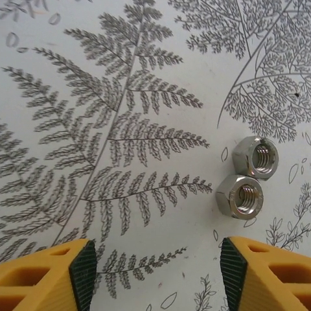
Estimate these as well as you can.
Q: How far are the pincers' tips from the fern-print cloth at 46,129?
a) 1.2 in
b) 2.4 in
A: b) 2.4 in
